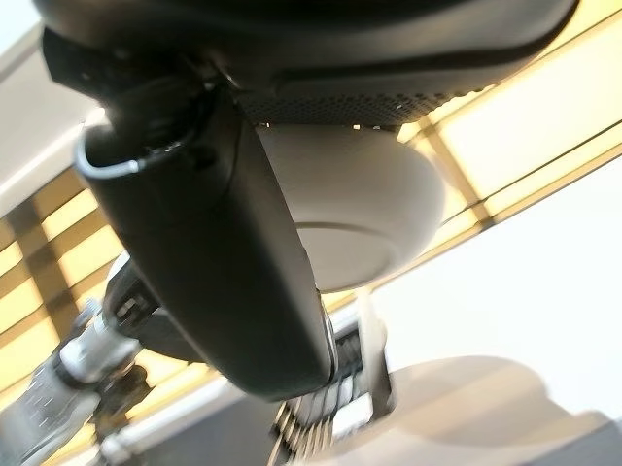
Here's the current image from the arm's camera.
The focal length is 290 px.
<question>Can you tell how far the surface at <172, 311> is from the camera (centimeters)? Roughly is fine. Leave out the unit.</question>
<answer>7</answer>
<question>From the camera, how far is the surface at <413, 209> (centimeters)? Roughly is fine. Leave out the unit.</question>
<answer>13</answer>
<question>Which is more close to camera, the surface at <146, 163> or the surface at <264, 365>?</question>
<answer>surface at <146, 163></answer>
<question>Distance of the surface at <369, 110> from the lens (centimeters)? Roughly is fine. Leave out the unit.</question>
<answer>9</answer>
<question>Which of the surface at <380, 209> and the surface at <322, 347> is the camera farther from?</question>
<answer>surface at <380, 209></answer>
